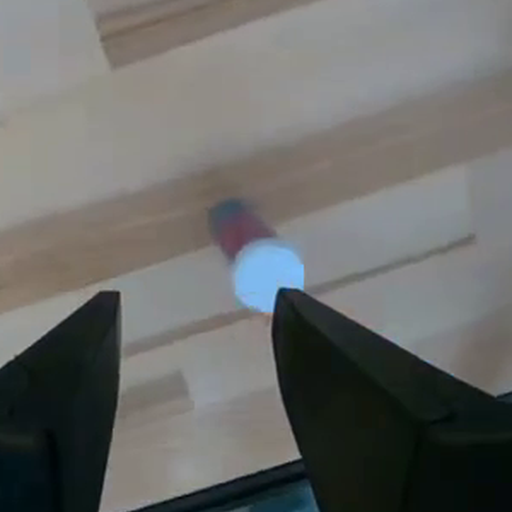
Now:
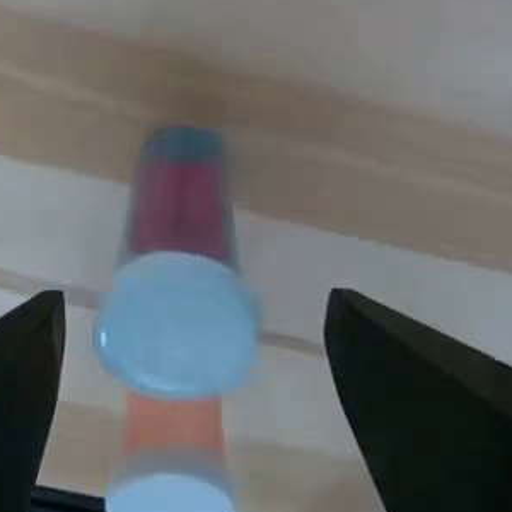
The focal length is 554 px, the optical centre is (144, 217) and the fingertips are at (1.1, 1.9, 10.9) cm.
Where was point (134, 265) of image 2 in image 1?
[234, 264]
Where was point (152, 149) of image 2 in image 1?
[213, 219]
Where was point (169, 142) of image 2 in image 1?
[220, 211]
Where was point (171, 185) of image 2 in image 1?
[234, 226]
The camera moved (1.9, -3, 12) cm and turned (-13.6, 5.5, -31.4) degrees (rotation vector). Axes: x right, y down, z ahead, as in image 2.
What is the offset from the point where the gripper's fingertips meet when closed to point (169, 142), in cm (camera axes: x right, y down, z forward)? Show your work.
In image 1: (220, 211)
Lens distortion: small
With the camera's turn undone = (220, 211) rotated by (13.6, -5.5, 31.4) degrees = (197, 111)
Shift in y = 111 - 142 = -31 px
Pixels from centre = 111 - 217 = -106 px
Depth = (focal length * move down - pixels from centre * move ahead) / shift = (554 * (-3) - (-106) * 12) / (-31) = (-1662 - (-1272)) / (-31) = -390 / (-31) = 12.6 cm
Right of the camera = (x - centre x) * depth / focal length = (169 - 144) * 12.6 / 554 = 0.6 cm
Down from the camera = (y - centre y) * depth / focal length = (142 - 217) * 12.6 / 554 = -1.7 cm
Offset = (right, down, depth) - fingertips = (0.6, -1.7, 12.6) - (1.1, 1.9, 10.9) = (-0.5, -3.6, 1.7) cm
Would the fingertips close on that exact spot? no
